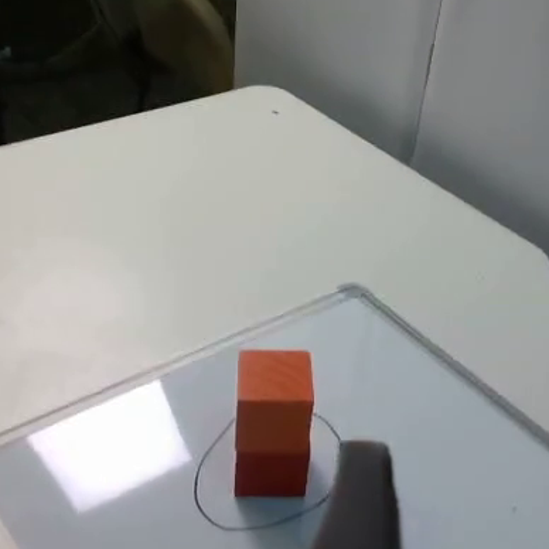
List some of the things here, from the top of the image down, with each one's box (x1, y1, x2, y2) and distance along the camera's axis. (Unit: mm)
orange block: [235, 349, 314, 454], 546 mm
orange block: [235, 450, 310, 497], 587 mm

